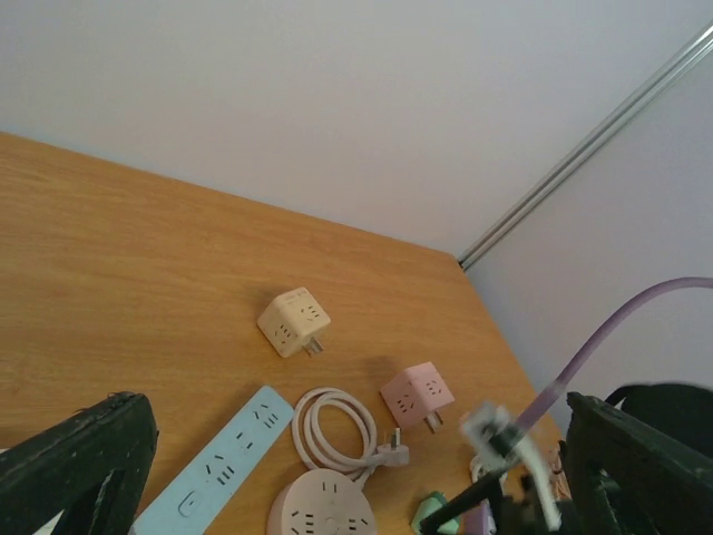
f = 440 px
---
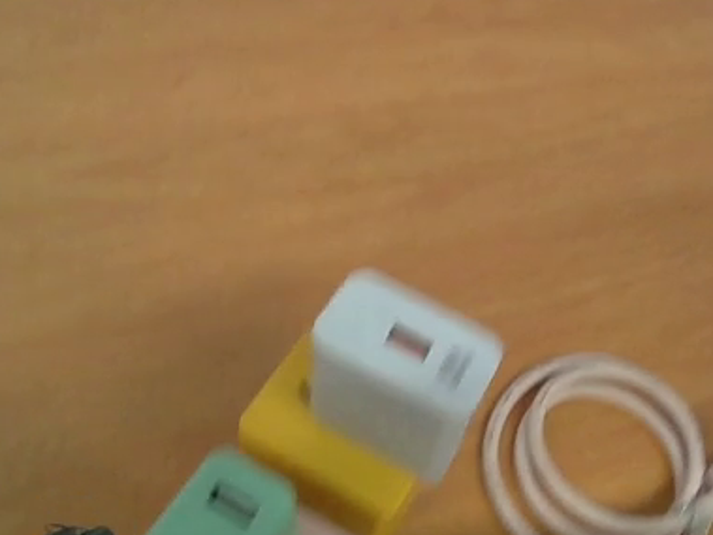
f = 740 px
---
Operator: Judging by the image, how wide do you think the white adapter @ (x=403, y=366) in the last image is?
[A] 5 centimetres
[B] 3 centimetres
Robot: [A] 5 centimetres
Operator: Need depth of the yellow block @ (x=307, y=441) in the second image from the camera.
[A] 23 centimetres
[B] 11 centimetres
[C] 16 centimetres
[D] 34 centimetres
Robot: [A] 23 centimetres
